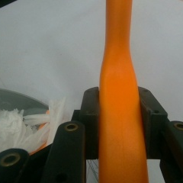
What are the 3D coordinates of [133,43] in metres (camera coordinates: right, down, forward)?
(0.058, -0.067, 0.224)

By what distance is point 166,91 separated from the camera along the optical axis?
17.6cm

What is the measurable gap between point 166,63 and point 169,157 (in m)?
0.156

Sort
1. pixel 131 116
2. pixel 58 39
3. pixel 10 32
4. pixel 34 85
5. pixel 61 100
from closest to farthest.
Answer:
pixel 131 116 < pixel 61 100 < pixel 34 85 < pixel 58 39 < pixel 10 32

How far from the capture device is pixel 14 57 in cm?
24.3

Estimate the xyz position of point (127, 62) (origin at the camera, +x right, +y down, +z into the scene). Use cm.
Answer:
(2.3, -1.9, 10.6)

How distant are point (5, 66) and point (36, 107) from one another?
0.298 ft

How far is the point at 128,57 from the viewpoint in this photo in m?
0.109

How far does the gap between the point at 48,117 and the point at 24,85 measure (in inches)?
2.43

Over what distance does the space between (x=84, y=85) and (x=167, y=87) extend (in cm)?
9.4

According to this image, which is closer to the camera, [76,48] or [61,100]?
[61,100]

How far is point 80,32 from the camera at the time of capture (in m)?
0.253

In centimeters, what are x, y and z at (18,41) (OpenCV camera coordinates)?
(-11.3, -7.8, 26.3)

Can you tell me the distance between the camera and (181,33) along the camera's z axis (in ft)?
0.729

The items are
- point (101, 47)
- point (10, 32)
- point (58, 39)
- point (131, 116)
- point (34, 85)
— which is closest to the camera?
point (131, 116)

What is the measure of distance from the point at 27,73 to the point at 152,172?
0.604 feet

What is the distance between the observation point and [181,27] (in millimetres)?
229

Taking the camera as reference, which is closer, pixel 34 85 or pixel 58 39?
pixel 34 85

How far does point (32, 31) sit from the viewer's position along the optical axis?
27.1 centimetres

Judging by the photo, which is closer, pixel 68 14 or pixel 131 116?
pixel 131 116

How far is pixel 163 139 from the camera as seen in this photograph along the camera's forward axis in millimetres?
73

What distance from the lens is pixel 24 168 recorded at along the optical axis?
5.6 centimetres

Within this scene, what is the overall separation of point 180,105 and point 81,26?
0.607ft
